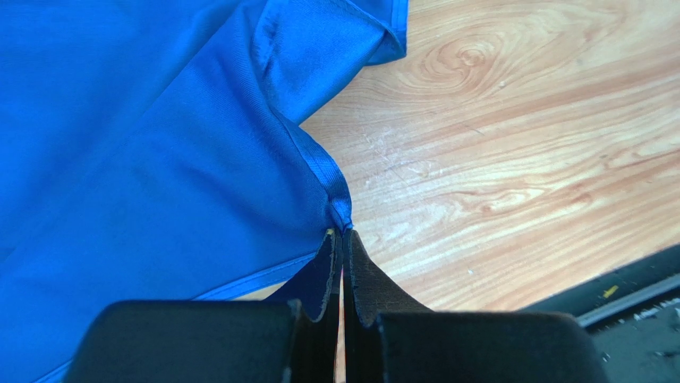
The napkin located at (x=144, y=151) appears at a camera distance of 6.8 inches.
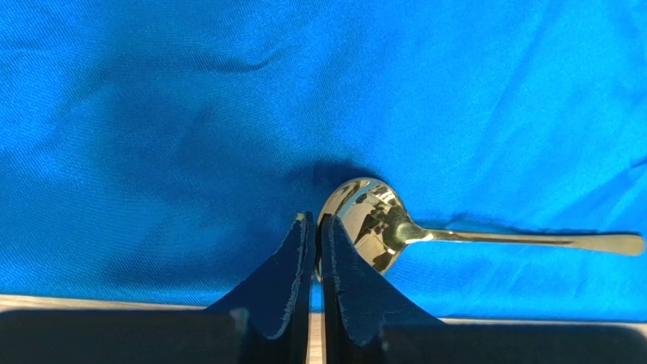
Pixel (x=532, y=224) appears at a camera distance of 8.5 inches.
